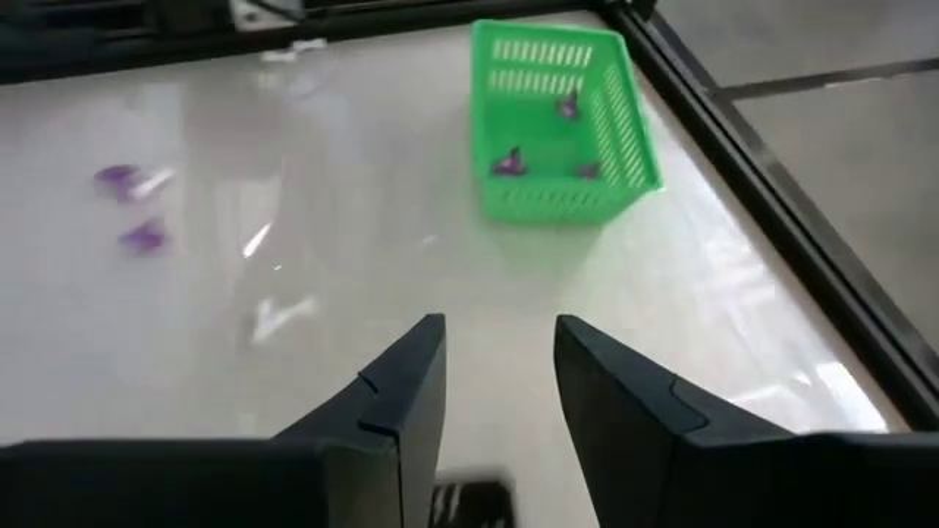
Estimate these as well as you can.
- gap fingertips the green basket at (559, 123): 0.304 m.
